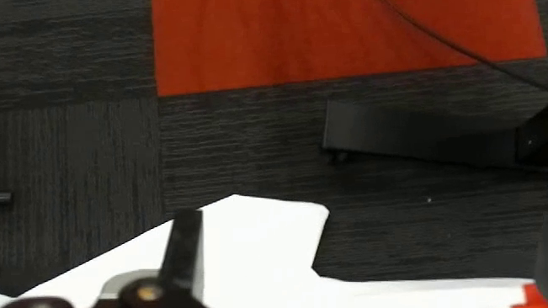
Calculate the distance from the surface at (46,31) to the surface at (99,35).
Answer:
around 0.096 meters
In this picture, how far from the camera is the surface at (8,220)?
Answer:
around 1.016 meters
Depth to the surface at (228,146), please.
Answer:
around 1.045 meters
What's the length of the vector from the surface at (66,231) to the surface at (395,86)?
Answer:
around 0.605 meters
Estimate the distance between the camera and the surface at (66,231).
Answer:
around 1.011 meters
